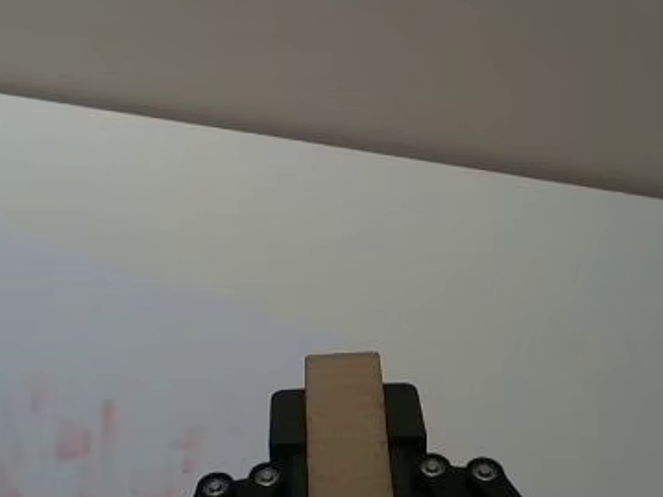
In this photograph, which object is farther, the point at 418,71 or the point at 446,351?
the point at 418,71

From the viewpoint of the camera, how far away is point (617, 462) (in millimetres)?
275

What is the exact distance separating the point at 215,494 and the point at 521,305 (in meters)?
0.223

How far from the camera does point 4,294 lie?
32.6 cm

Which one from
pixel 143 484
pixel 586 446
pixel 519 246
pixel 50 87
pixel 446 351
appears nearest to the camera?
pixel 143 484

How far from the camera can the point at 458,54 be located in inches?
14.70

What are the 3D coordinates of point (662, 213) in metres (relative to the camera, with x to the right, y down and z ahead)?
(0.175, -0.019, 0.384)

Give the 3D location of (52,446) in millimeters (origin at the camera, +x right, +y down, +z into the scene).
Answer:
(-103, 73, 269)

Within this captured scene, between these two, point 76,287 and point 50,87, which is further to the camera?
point 50,87

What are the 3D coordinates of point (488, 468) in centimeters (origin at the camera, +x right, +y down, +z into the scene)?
(3.1, 4.3, 14.4)

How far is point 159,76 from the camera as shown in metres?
0.428

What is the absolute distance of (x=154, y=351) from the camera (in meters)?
0.307

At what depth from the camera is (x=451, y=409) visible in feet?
0.952

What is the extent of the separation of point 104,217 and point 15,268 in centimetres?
5.2

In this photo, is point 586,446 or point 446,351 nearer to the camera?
point 586,446

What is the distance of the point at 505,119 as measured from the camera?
0.392 metres

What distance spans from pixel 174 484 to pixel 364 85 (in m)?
0.235

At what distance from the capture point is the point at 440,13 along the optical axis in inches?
14.24

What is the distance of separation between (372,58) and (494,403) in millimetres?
194

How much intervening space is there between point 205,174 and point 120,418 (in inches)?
6.31

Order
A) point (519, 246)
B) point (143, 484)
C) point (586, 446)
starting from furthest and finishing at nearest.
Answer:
point (519, 246) > point (586, 446) > point (143, 484)

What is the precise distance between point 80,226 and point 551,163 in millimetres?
254

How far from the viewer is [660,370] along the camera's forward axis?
12.15 inches
